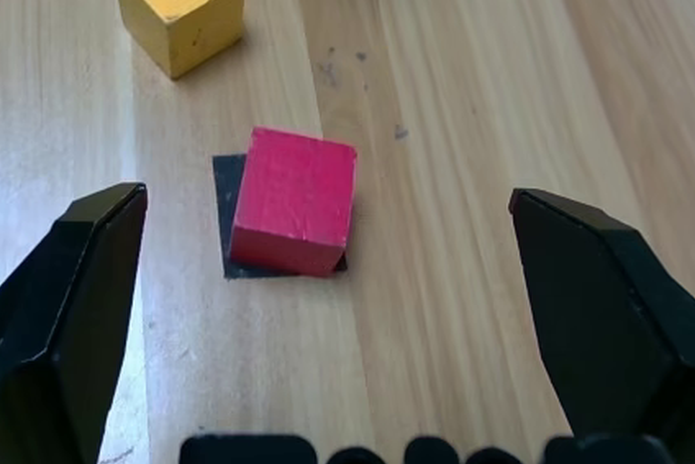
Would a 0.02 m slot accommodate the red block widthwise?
no
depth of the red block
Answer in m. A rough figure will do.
0.24 m
